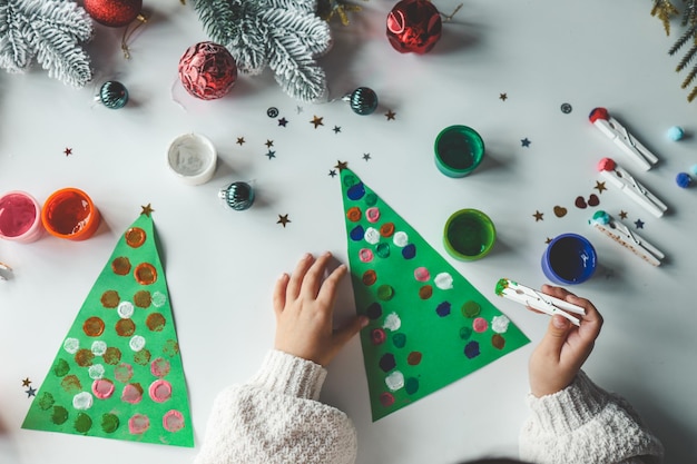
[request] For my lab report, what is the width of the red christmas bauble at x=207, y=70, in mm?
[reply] ~51 mm
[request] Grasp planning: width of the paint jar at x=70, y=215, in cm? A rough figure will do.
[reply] ~5 cm
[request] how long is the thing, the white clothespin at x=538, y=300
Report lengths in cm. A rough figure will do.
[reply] ~8 cm
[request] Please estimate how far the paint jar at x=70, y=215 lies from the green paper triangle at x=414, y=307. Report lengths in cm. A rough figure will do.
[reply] ~31 cm
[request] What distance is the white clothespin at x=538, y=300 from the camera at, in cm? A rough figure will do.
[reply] ~87 cm
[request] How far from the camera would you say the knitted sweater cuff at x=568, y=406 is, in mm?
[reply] ~886 mm
